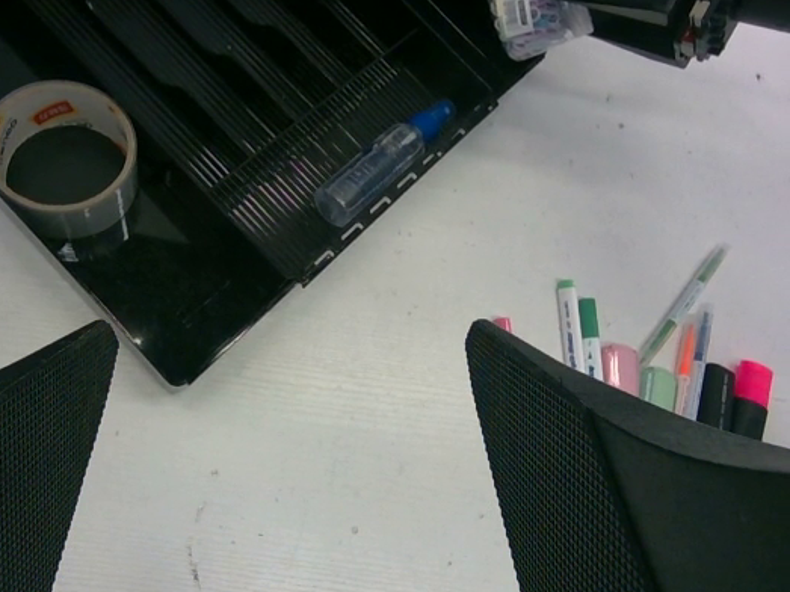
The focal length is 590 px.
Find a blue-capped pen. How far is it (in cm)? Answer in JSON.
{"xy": [379, 169], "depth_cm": 39.6}
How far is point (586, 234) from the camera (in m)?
0.46
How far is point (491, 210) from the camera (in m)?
0.45
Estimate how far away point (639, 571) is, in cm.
7.5
